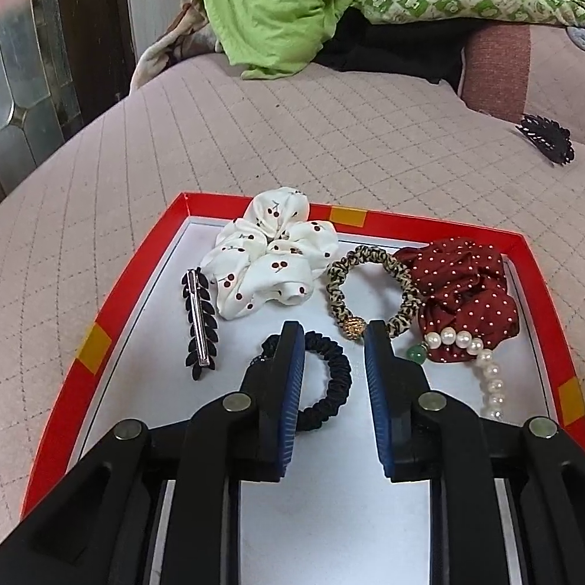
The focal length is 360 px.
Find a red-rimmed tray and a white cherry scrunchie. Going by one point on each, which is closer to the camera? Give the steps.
Red-rimmed tray: pixel (114, 310), depth ≈ 18.1 cm
White cherry scrunchie: pixel (274, 251), depth ≈ 20.9 cm
Depths: 18.1 < 20.9
Closer: red-rimmed tray
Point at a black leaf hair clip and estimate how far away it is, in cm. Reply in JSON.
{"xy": [200, 325], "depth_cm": 18.7}
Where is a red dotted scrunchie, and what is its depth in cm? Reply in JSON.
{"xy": [469, 293], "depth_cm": 20.4}
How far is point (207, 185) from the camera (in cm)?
32.3
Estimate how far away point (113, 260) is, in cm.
24.1
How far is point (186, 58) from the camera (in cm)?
61.9
